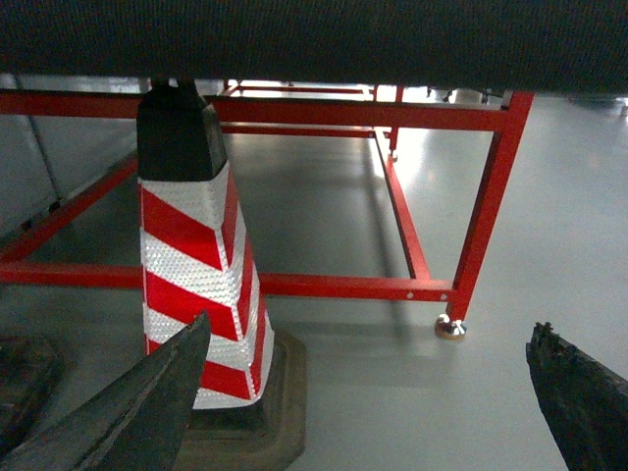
- What is the depth value of point x=199, y=177? No need to be exact.
- roughly 20 inches
- Give the depth of point x=558, y=18 relative to the camera. No need to be exact.
- roughly 5 inches
- Looking at this photo, what's the depth of point x=444, y=371? No need to be exact.
- roughly 35 inches
